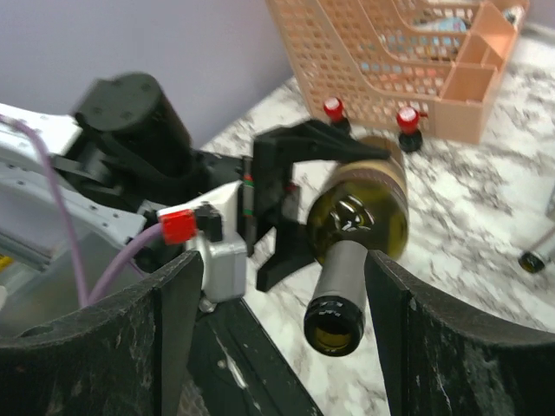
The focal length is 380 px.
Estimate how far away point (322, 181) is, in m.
0.671
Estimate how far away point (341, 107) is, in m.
0.659
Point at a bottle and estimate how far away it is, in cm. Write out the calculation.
Location: (359, 211)
Edge pixels: (310, 245), (405, 246)
Span in pixels = √((405 - 310)² + (246 - 245)²) = 95 px
Physical span ≈ 6.4 cm
Depth = focal length × physical span / span in pixels = 380 × 6.4 / 95 = 25.6 cm
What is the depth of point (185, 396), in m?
0.540
